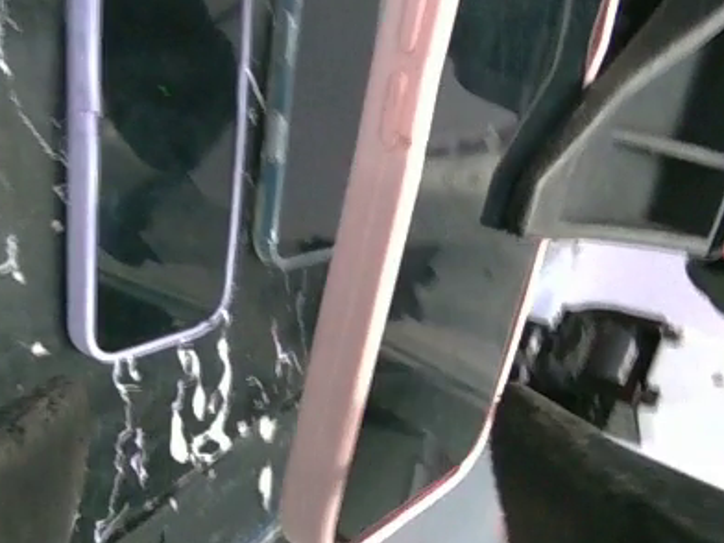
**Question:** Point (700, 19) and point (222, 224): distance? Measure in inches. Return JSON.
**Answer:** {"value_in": 7}

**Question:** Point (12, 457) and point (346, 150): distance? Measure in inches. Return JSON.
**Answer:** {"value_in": 12}

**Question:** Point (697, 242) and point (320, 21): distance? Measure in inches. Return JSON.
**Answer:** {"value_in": 8}

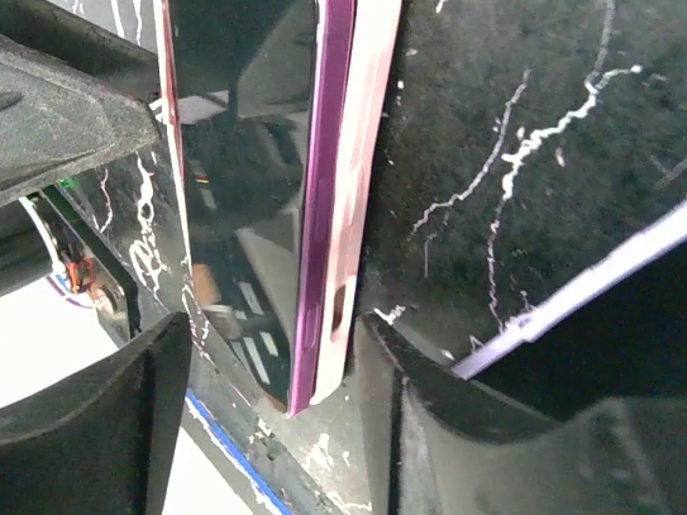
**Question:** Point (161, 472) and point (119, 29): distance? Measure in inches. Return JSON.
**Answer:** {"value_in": 6}

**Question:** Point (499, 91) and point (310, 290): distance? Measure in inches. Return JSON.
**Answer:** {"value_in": 3}

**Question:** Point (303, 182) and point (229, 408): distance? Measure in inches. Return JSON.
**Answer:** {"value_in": 8}

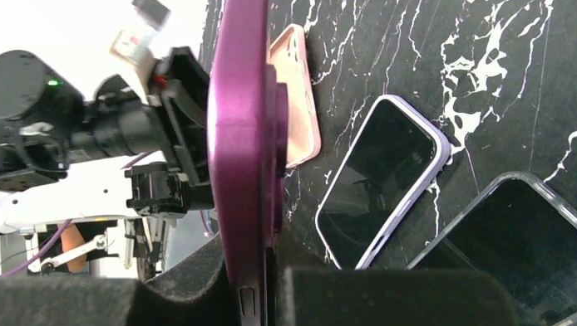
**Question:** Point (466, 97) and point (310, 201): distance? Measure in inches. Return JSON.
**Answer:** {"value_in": 8}

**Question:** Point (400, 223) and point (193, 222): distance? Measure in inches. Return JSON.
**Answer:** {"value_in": 23}

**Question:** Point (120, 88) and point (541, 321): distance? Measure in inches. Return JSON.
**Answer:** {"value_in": 14}

